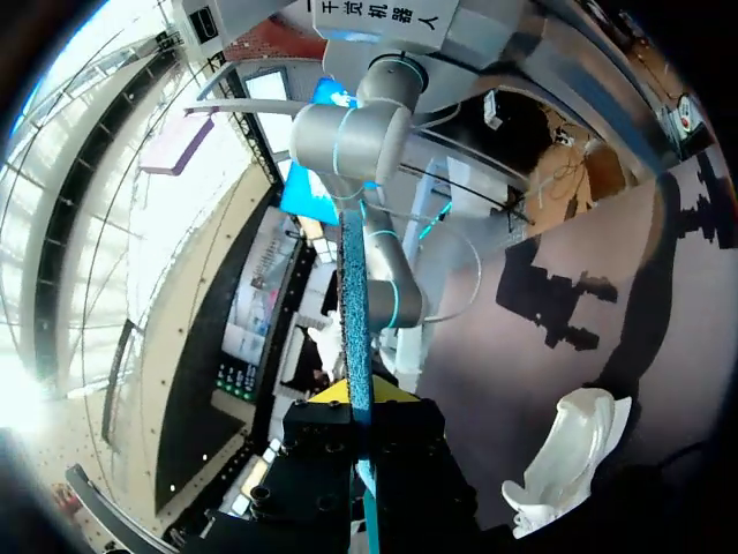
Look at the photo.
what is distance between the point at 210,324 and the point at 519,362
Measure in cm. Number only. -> 672.6
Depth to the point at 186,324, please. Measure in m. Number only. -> 4.585
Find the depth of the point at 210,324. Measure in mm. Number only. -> 5395
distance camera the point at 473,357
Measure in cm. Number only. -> 63.0
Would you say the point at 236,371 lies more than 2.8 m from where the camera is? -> Yes.
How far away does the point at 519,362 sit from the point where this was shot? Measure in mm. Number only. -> 427
